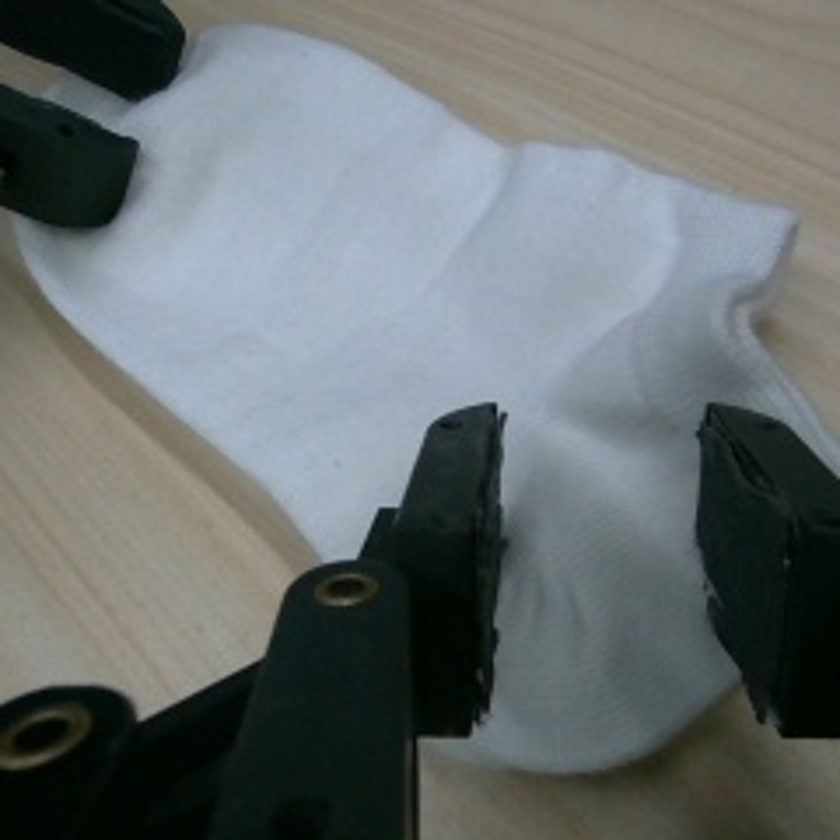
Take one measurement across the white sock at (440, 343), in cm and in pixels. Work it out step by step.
Real span ≈ 8.2 cm
Edges: (276, 498), (631, 166)
Apparent span = √((631 − 276)² + (498 − 166)²) = 486 px
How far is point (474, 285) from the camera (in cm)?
13.3
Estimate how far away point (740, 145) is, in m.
0.15
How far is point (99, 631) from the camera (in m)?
0.12
